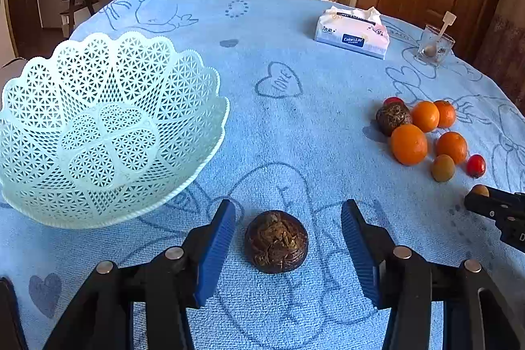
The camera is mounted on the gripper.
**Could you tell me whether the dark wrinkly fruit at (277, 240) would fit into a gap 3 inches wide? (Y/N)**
Y

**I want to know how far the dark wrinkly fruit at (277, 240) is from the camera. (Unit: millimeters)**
Looks like 134 millimeters.

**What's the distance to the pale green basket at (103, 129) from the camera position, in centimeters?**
I'd say 18.3 centimeters.

